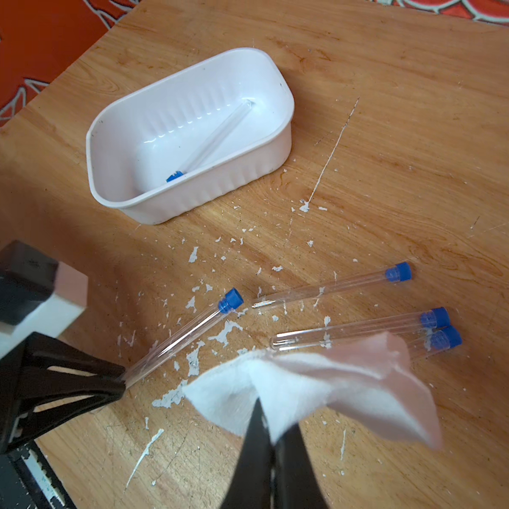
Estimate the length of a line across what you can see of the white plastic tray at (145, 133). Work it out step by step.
Physical size ≈ 17.1 cm
Edges: (162, 79), (216, 197)
Apparent size = √((216 - 162)² + (197 - 79)²) = 130 px
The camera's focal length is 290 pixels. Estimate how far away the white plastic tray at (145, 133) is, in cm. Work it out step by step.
Distance = focal length × physical size / apparent size = 290 × 17.1 / 130 = 38.1 cm
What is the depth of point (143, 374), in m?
0.29
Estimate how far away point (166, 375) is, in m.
0.29
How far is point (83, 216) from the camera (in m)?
0.39
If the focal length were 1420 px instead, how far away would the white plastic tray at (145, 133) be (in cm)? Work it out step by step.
Distance = focal length × physical size / apparent size = 1420 × 17.1 / 130 = 186.8 cm
